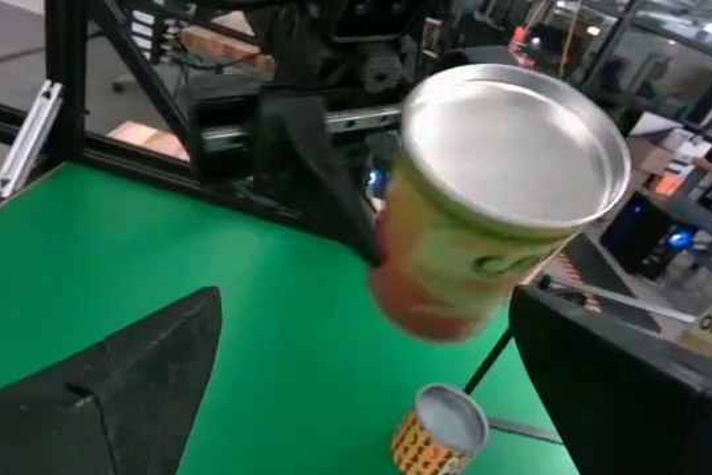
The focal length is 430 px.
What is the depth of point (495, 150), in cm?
13.3
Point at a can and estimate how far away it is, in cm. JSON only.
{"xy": [497, 199], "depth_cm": 12.4}
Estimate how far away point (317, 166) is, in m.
0.18
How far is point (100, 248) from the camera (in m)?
0.47
